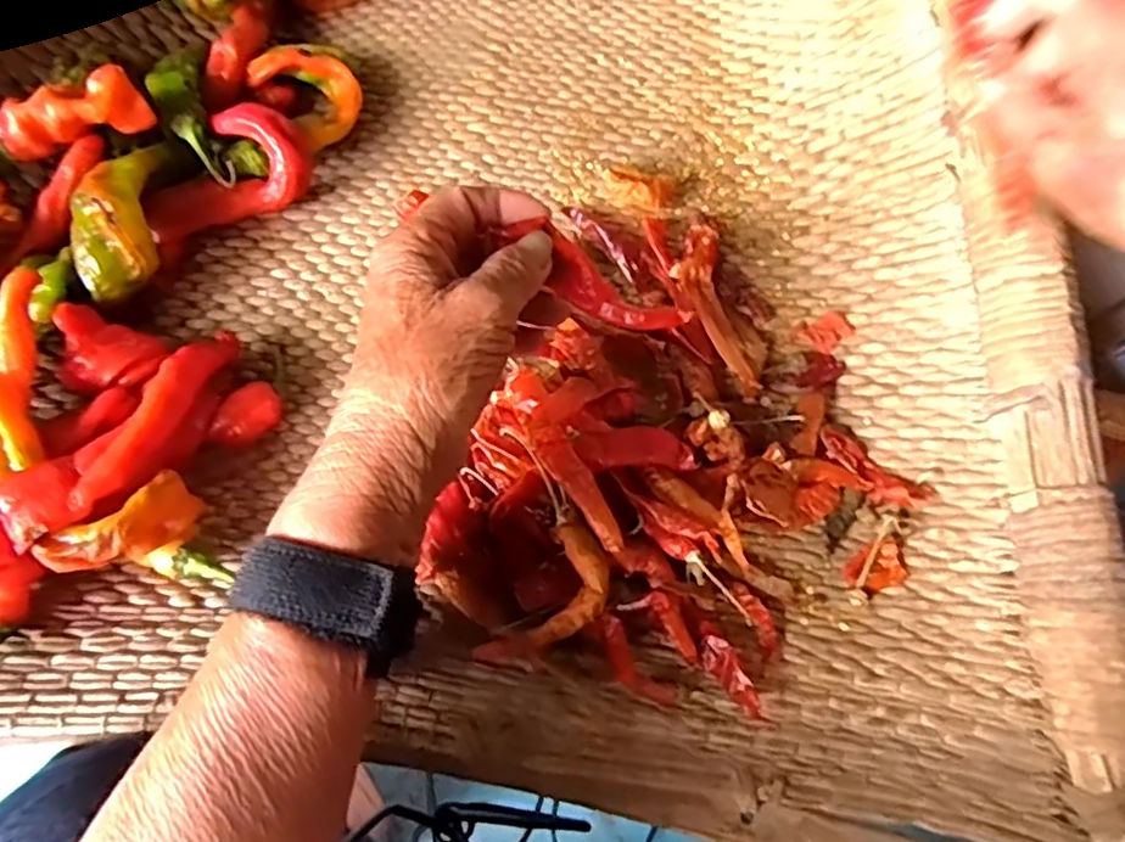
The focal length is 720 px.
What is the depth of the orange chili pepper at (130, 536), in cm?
30.9
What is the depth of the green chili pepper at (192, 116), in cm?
40.4
